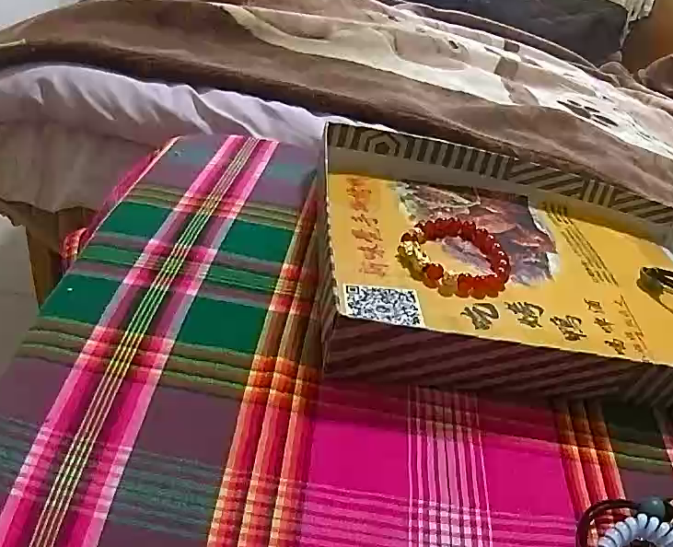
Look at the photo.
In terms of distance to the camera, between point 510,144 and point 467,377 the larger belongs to point 510,144.
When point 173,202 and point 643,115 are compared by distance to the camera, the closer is point 173,202.
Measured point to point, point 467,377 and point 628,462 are 90 mm apart.
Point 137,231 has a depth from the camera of 314 mm.
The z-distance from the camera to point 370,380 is 243 mm.
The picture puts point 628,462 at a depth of 231 mm.
